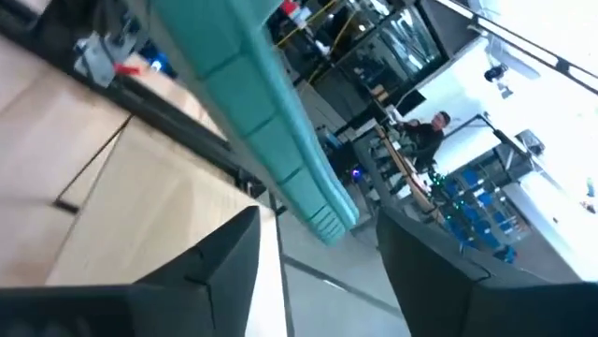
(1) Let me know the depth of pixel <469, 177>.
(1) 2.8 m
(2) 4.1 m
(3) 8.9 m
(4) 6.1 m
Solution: 2
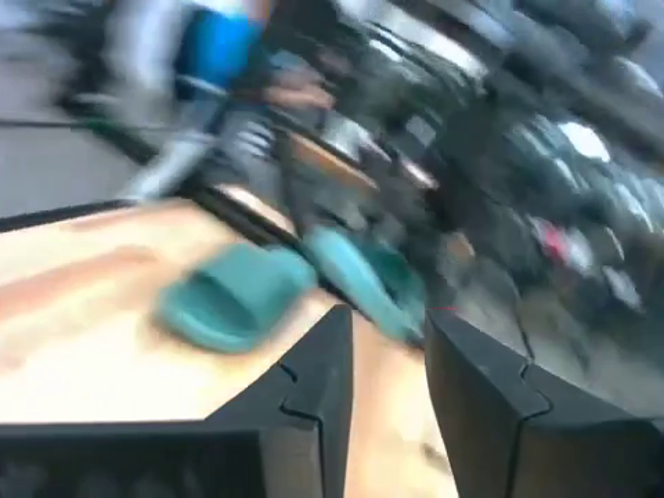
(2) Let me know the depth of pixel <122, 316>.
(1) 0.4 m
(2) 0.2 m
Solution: 1
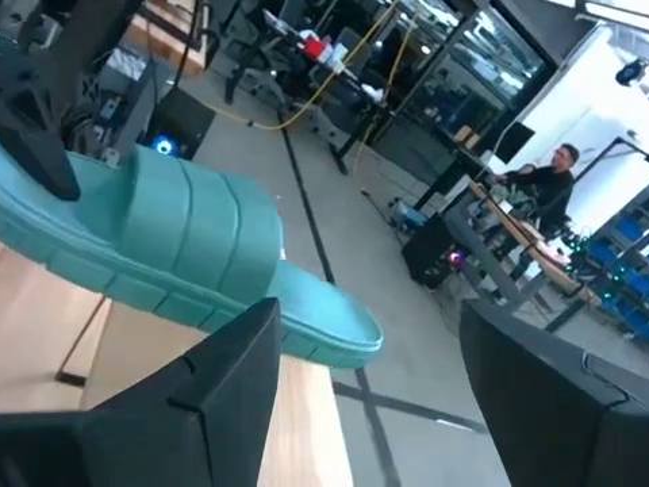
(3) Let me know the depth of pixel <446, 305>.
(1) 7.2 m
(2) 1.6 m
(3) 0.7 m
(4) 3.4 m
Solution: 4
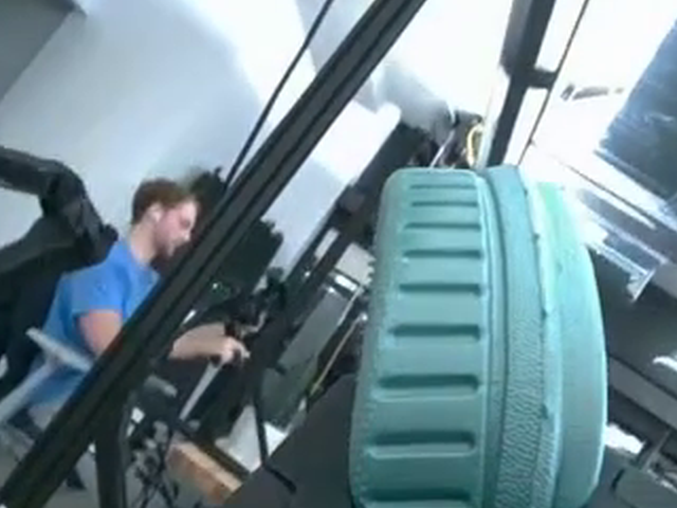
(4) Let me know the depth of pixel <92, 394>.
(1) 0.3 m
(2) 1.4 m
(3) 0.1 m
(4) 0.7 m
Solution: 4
